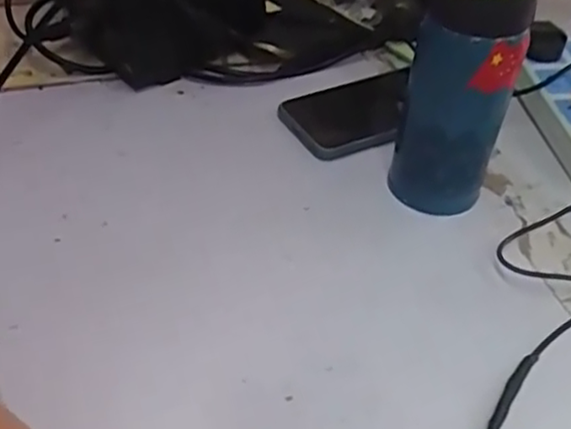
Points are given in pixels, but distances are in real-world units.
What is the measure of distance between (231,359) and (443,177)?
0.181 metres

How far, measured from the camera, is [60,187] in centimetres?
44.6

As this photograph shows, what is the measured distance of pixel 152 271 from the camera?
396 millimetres

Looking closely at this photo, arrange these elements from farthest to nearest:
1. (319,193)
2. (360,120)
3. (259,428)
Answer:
(360,120) > (319,193) > (259,428)

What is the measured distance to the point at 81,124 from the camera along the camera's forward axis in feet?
1.665

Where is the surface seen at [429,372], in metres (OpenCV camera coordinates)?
(0.078, 0.085, 0.370)

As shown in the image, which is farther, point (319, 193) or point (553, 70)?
point (553, 70)

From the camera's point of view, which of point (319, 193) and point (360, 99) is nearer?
point (319, 193)

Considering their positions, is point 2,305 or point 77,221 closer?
point 2,305

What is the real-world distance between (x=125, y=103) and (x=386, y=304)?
276 mm

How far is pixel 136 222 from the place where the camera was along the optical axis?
427 millimetres

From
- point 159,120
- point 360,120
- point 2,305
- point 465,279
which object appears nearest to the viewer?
point 2,305

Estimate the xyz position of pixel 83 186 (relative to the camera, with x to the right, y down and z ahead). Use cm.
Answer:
(-13.8, -1.9, 44.7)

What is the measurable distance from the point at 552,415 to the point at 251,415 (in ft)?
0.509

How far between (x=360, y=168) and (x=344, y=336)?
15.0 cm

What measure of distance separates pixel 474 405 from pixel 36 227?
27.9cm

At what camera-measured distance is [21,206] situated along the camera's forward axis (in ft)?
1.431

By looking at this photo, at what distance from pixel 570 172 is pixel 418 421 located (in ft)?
0.802

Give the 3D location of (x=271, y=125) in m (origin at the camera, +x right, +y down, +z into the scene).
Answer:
(-0.011, -0.070, 0.520)

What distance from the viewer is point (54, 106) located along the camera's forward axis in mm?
528

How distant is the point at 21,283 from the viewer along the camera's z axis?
0.390 m

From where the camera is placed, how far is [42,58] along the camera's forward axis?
554 millimetres

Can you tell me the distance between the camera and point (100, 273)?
0.393m
